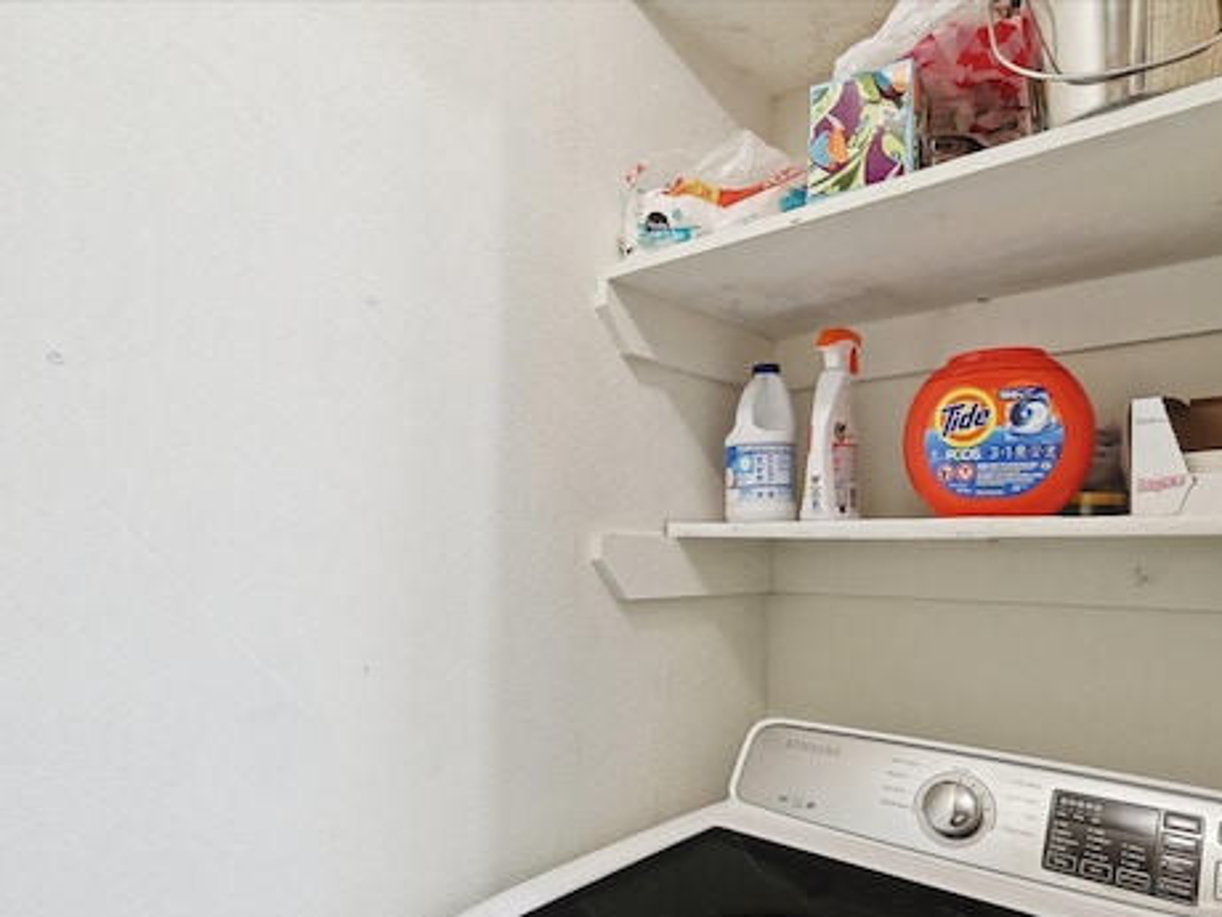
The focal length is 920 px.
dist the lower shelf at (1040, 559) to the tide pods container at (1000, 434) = 13 inches
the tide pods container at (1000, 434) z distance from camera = 44 inches
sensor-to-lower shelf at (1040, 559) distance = 53 inches
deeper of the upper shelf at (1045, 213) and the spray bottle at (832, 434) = The spray bottle
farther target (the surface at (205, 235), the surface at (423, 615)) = The surface at (423, 615)
